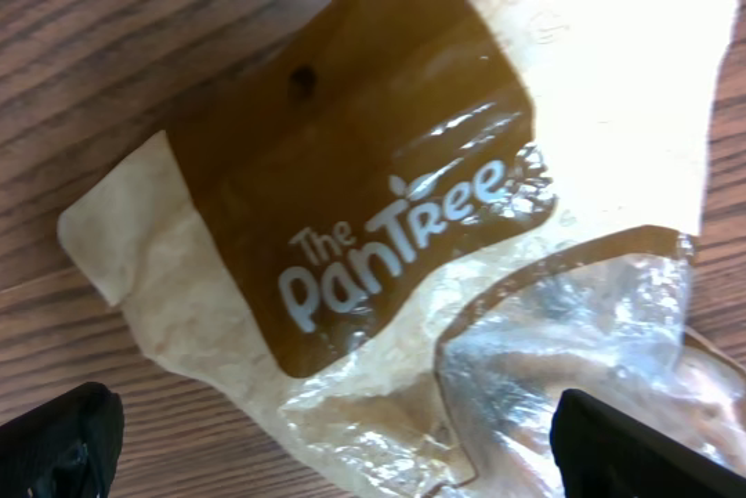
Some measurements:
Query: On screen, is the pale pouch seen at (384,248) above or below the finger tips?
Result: above
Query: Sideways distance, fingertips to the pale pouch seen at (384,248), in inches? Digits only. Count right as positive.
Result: +0.5
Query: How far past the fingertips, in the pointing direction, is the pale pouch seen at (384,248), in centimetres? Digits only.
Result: 1.3
